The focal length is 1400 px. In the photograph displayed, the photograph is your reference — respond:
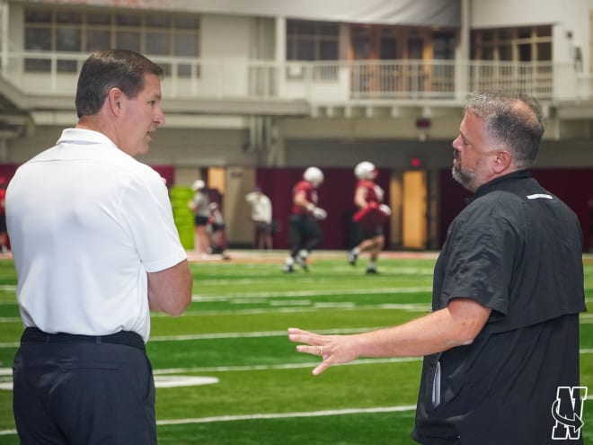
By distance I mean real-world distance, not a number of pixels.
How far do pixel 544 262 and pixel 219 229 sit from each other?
29943 mm

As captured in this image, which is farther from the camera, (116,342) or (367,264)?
(367,264)

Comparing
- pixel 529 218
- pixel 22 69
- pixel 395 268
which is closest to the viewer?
pixel 529 218

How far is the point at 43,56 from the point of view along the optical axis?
3838cm

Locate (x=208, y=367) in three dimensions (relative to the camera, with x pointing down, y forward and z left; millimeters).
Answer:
(1197, 11562, 725)

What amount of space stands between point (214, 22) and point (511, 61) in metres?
9.18

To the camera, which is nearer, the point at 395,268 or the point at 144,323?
the point at 144,323

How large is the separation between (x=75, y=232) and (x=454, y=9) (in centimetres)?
3936

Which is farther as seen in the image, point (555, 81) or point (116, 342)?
point (555, 81)

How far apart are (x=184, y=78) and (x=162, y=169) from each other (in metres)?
2.82

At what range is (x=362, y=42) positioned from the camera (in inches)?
1695

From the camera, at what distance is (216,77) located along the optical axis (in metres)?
40.4

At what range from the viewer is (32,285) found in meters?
3.96

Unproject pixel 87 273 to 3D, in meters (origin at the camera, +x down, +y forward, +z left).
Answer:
(0.14, 3.88, 0.58)

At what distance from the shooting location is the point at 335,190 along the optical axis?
40500mm

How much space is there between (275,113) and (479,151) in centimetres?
3489

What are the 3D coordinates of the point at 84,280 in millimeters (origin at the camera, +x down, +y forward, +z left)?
(162, 3879, 587)

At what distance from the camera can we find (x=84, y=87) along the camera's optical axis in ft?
13.3

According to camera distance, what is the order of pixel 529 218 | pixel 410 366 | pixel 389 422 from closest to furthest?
pixel 529 218, pixel 389 422, pixel 410 366

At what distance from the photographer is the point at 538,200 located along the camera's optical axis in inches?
154

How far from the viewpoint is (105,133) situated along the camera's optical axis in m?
4.07

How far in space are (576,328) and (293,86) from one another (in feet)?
122

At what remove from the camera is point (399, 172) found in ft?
142
